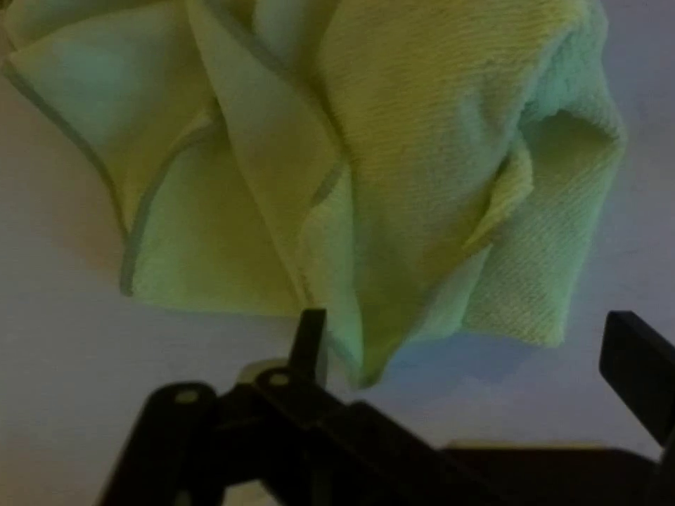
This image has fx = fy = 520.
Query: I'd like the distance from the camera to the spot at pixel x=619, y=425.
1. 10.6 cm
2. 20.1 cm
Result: 2. 20.1 cm
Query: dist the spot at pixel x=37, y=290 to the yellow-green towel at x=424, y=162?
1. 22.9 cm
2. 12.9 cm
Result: 1. 22.9 cm
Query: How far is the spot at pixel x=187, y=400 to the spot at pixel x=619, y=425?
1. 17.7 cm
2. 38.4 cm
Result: 1. 17.7 cm
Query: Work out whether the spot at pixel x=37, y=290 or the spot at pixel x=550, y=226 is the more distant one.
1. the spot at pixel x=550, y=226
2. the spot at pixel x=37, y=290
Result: 2. the spot at pixel x=37, y=290
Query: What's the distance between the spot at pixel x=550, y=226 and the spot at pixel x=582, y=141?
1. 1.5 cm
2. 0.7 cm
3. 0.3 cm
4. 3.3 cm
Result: 4. 3.3 cm
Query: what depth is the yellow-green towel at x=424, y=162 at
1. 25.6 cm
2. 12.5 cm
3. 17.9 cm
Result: 3. 17.9 cm
